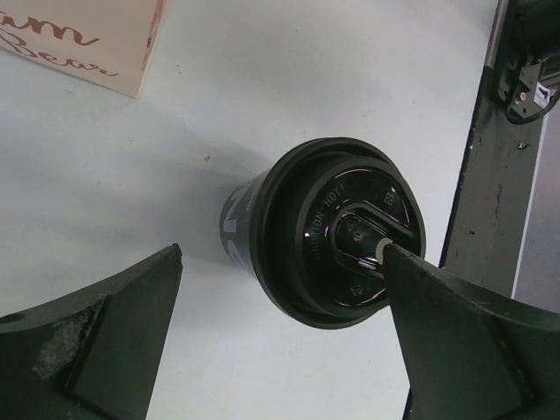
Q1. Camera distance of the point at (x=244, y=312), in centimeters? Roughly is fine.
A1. Close to 24 cm.

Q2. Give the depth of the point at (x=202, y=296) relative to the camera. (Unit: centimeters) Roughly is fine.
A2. That's 23 cm.

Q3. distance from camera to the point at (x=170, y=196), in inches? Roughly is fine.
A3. Depth: 9 in.

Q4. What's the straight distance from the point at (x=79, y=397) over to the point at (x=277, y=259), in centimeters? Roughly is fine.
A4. Roughly 8 cm in a straight line.

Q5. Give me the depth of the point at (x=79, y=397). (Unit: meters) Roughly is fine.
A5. Maybe 0.08 m.

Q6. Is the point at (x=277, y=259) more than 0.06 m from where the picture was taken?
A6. Yes

